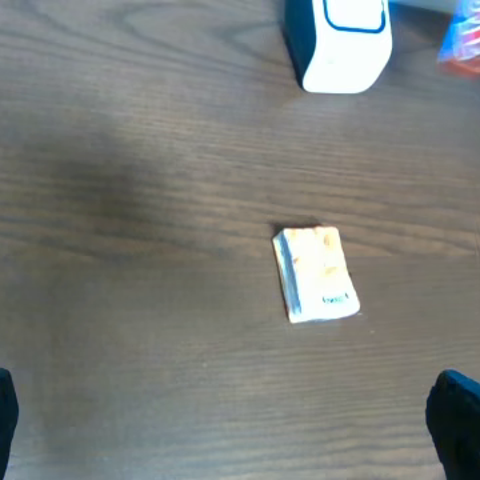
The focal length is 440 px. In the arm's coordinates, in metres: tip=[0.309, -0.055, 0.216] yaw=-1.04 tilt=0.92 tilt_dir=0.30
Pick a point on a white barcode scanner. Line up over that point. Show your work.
White barcode scanner: at (339, 28)
Where the gripper would land: (121, 423)
Offset right in the picture: about 0.157 m
Offset up in the picture: about 0.345 m
Picture right, in the arm's axes = (cos(yaw), sin(yaw)) = (cos(-1.04), sin(-1.04)) = (0.506, -0.862)
Picture up, in the arm's axes = (-sin(yaw), cos(yaw)) = (0.862, 0.506)
Move = offset right * picture right + offset up * picture up = 0.157 * (0.506, -0.862) + 0.345 * (0.862, 0.506) = (0.377, 0.039) m
New position = tip + move = (0.309, -0.055) + (0.377, 0.039) = (0.686, -0.016) m
Distance to move = sqrt(0.377^2 + 0.039^2) = 0.379 m
Lined up to begin with (within 0.02 m)? 0.379 >= 0.02, so no
